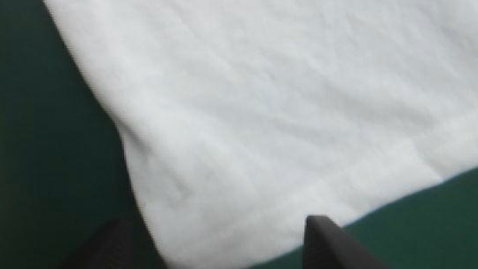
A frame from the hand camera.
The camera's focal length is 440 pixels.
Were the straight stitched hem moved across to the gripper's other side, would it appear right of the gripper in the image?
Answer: no
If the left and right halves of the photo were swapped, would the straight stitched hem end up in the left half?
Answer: yes
